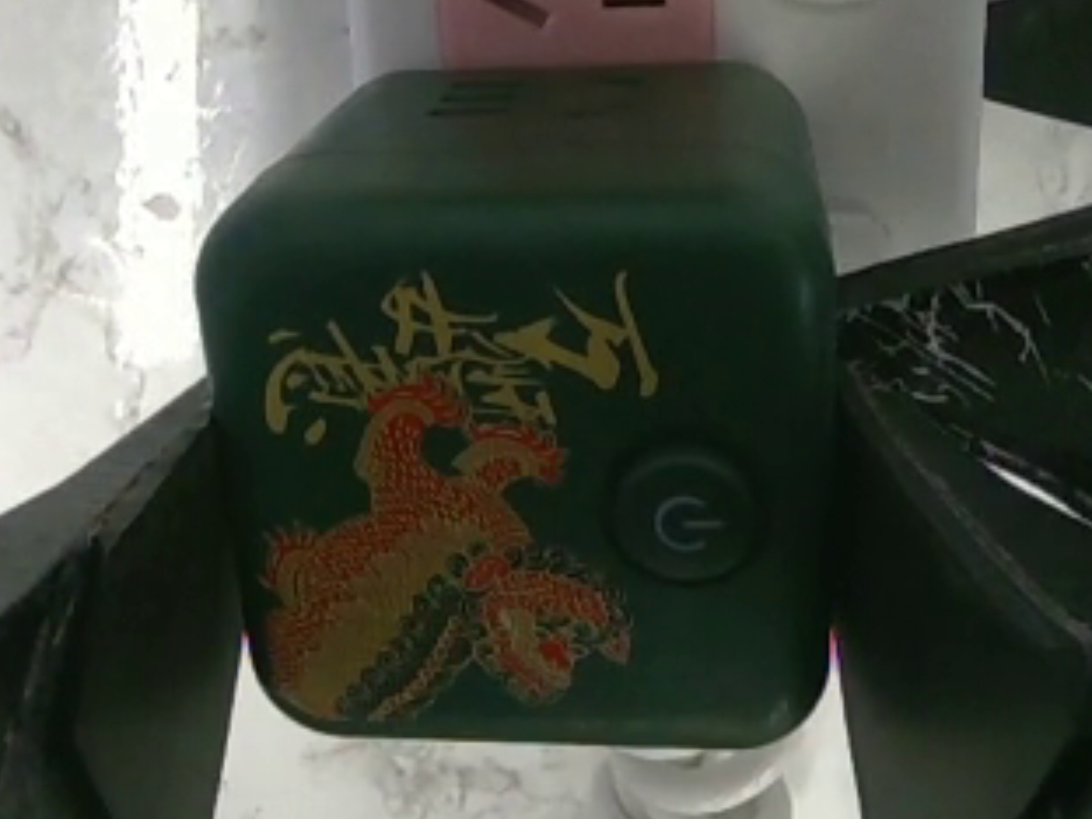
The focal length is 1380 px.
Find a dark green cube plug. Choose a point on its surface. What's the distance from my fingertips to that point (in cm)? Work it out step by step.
Where the fingertips would meet: pixel (540, 401), depth ≈ 14.9 cm
Dark green cube plug: pixel (516, 313), depth ≈ 11.6 cm
Forward = object depth − fingertip depth = 11.6 − 14.9 = -3.3 cm
Right of the fingertips ≈ -0.2 cm
Down from the fingertips ≈ -1.1 cm
Distance = √(forward² + right² + down²) = √((-3.3)² + (-0.2)² + (-1.1)²) = 3.5 cm
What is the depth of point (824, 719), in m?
0.269
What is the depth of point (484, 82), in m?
0.159
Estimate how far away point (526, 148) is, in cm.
13.0
